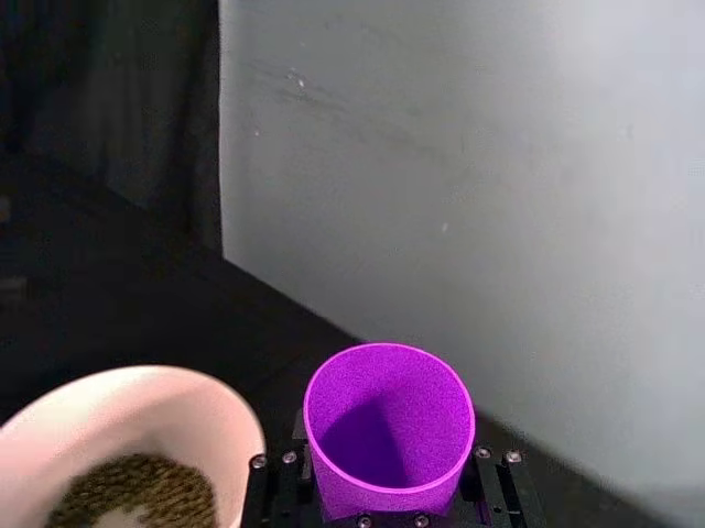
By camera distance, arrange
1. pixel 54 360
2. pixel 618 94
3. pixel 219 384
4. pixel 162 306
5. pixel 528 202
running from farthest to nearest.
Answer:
pixel 528 202 → pixel 618 94 → pixel 162 306 → pixel 54 360 → pixel 219 384

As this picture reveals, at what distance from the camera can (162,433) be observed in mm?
280

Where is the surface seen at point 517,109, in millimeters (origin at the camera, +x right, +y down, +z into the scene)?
(224, -210, 583)

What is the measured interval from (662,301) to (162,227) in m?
0.67

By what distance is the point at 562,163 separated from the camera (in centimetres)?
57.4

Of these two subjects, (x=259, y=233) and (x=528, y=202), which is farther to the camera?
(x=259, y=233)

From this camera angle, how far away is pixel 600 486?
0.36m

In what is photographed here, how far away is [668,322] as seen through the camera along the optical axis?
56.7 centimetres

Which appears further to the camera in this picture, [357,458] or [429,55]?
[429,55]

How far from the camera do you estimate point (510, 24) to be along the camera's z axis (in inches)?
21.95

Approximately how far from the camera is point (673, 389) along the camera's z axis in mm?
589

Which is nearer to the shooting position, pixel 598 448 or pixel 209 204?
pixel 598 448

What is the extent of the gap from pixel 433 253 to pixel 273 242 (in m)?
0.35

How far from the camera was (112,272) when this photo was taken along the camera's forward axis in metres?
0.48

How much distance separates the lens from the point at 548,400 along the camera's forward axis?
2.274ft

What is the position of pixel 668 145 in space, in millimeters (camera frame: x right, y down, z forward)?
(375, -141, 509)

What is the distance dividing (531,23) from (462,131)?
156mm

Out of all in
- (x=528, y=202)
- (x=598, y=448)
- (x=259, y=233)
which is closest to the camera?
(x=528, y=202)

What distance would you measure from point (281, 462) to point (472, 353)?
65.1 centimetres

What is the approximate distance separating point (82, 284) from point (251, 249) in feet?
1.65

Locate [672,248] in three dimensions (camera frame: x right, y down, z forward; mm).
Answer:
(402, -21, 538)

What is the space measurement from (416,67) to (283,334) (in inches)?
17.47

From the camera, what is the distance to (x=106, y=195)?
0.62 metres
